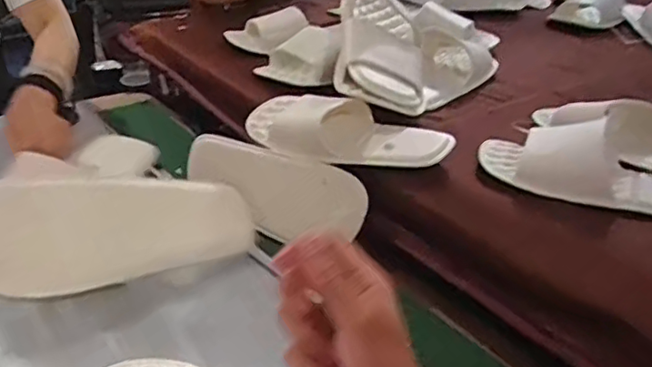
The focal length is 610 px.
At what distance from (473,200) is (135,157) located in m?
0.437

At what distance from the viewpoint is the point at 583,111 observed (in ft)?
2.292

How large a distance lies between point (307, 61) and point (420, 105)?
0.181m

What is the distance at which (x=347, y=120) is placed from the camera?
2.092ft

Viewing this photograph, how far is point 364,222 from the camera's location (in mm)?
627

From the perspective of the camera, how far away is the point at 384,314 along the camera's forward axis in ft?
1.210

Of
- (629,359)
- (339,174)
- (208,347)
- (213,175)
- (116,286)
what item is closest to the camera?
(629,359)

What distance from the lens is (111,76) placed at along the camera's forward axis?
48.91 inches

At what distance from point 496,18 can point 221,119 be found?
0.717 m

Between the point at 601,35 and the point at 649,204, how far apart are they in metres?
0.625

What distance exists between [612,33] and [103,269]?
0.933 metres

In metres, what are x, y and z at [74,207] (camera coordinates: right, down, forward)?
(-0.235, 0.022, 0.557)

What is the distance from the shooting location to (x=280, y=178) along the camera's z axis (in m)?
0.662

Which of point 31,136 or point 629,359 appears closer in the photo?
point 629,359

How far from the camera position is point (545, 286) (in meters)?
0.508

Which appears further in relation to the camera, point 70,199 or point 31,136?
point 31,136

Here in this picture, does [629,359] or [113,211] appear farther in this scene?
[113,211]

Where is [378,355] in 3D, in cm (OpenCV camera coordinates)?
(3.2, 10.4, 36.7)

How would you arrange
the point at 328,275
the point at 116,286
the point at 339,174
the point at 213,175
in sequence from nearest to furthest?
the point at 328,275
the point at 116,286
the point at 339,174
the point at 213,175

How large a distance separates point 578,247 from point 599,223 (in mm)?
28

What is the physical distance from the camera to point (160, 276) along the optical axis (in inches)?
23.27

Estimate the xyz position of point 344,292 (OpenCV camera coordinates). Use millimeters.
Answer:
(11, 67, 374)

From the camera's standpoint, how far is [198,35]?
93.7cm
